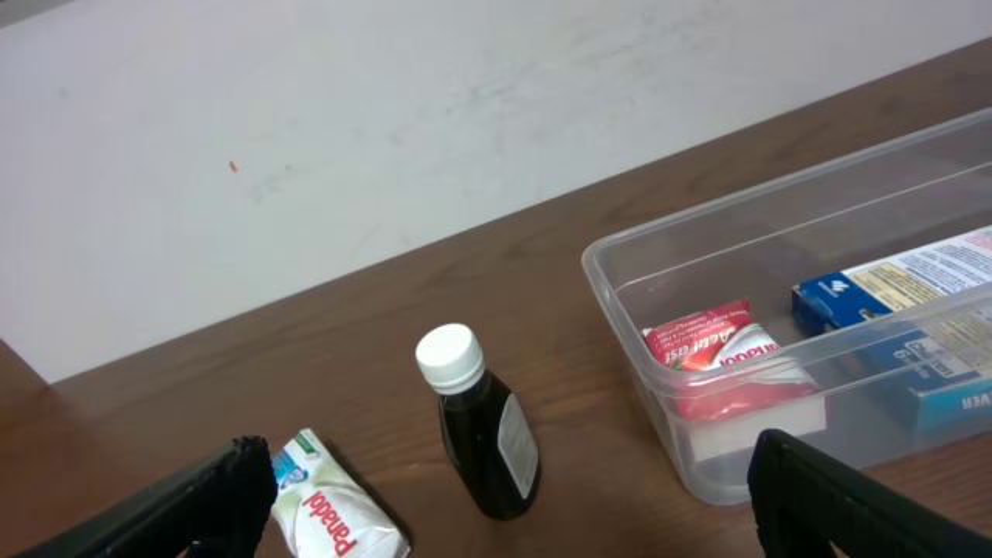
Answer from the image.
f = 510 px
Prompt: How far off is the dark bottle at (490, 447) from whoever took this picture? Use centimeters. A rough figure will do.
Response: Looks like 25 centimeters.

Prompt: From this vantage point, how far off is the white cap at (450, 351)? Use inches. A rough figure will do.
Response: It's roughly 9 inches from the lens.

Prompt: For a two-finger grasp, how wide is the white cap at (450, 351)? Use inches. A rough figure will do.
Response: It's about 1 inch across.

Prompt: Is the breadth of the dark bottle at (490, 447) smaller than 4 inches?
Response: yes

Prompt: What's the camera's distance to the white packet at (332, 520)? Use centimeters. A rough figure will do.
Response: About 28 centimeters.

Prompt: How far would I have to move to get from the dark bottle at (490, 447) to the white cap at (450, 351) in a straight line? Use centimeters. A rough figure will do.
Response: About 6 centimeters.

